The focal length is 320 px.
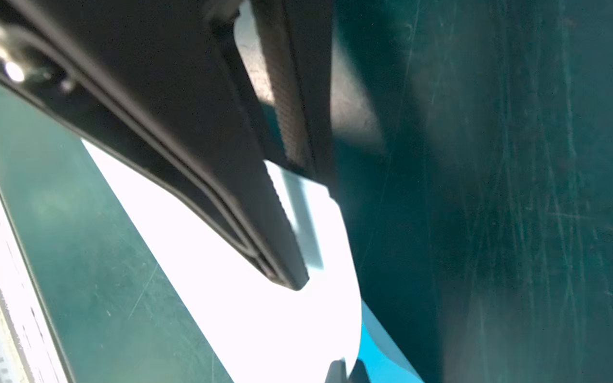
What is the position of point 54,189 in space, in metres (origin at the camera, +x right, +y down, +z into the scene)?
(-0.185, -0.001, 0.257)

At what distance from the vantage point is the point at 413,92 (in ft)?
0.388

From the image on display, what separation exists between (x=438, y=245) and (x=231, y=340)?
0.387 ft

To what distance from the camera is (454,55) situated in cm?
10.9

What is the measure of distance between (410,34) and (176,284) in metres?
0.171

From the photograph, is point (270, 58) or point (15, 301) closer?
point (270, 58)

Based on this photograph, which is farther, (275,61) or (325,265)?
(325,265)

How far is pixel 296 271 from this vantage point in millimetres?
96

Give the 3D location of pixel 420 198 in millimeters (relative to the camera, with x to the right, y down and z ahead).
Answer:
(44, 3, 122)

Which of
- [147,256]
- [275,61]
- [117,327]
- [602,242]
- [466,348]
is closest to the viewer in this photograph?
[275,61]

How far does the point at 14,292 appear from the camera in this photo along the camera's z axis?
0.319 metres

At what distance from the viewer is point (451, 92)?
11.2 cm

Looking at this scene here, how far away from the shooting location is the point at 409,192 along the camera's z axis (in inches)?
4.88

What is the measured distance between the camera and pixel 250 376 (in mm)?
170

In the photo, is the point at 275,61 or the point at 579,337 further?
the point at 579,337

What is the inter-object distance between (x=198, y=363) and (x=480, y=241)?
0.179 meters

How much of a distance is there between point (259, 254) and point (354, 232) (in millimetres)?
60

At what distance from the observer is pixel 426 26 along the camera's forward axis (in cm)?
11.3

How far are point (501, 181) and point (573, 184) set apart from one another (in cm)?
2.1

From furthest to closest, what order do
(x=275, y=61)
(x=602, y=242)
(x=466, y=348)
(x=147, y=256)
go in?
(x=147, y=256) > (x=466, y=348) > (x=602, y=242) > (x=275, y=61)

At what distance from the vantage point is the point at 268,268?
94 mm

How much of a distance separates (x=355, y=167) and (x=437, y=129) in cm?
3.5

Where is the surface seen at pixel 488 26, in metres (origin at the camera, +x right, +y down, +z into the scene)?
(0.060, -0.050, 0.103)
